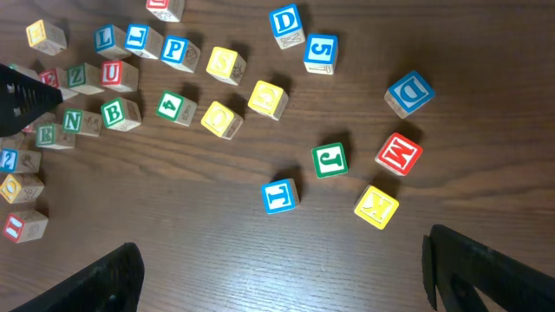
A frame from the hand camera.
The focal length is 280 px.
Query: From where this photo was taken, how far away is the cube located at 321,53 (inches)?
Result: Its depth is about 11.1 inches.
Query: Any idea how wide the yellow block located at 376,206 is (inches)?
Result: Maybe 1.2 inches.
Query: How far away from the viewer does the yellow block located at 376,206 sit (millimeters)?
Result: About 259 millimeters.
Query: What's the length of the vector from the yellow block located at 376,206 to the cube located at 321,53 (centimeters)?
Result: They're about 15.8 centimeters apart.
